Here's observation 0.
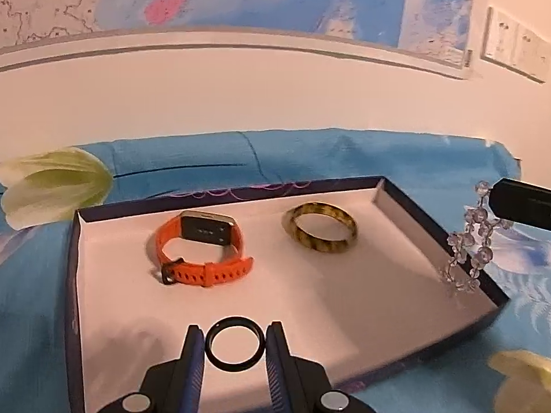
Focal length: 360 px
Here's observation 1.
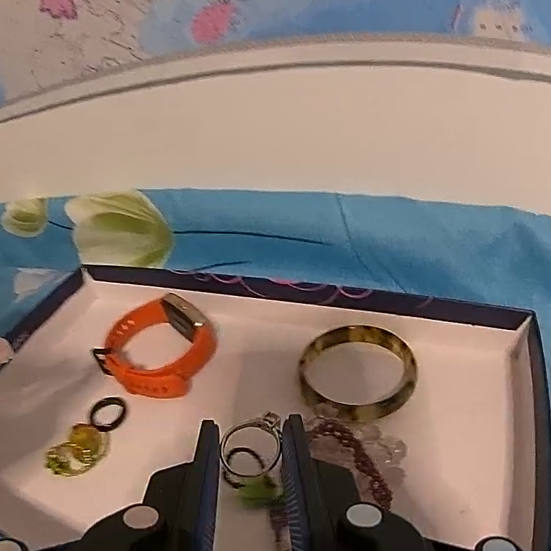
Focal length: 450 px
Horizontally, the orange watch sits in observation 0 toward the left.
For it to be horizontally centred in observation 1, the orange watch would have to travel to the right.
